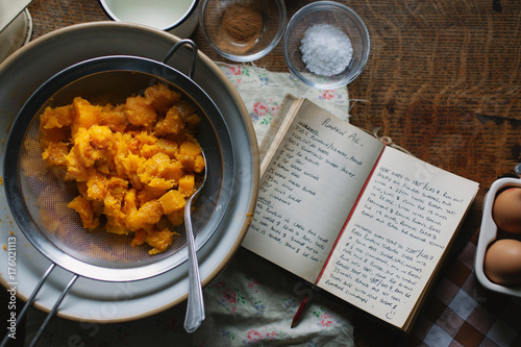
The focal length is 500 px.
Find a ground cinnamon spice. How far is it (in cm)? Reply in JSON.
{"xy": [242, 22], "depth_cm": 53.4}
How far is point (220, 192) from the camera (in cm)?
45.0
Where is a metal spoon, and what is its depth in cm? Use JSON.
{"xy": [193, 267], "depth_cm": 42.3}
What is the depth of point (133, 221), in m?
0.43
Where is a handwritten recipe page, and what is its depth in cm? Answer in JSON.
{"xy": [309, 192], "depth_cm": 50.9}
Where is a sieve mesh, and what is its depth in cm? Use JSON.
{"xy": [58, 192], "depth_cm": 46.3}
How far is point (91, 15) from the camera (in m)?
0.52
